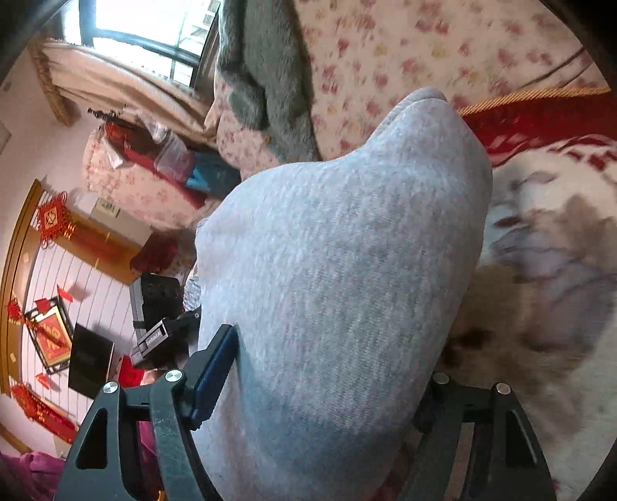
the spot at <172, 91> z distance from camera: 74.4 centimeters
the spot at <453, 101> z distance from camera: 23.3 centimeters
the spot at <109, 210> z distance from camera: 143.9 centimeters
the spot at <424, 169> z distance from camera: 8.5 centimeters
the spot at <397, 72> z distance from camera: 26.5 centimeters
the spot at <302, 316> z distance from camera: 8.3 centimeters
